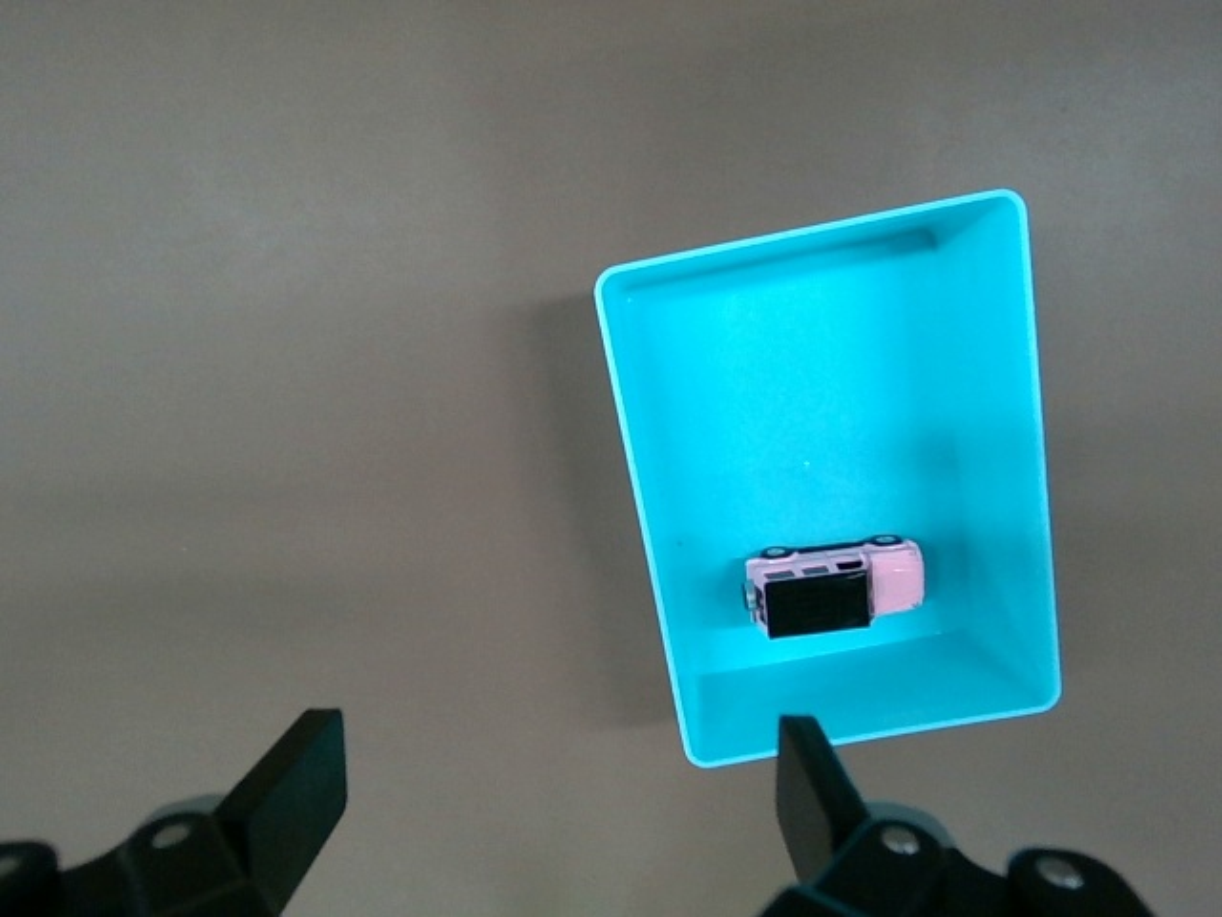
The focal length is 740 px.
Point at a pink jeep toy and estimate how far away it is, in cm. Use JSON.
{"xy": [829, 587], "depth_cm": 48.9}
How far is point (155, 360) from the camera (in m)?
0.53
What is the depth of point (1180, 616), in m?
0.55
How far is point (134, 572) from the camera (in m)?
0.56
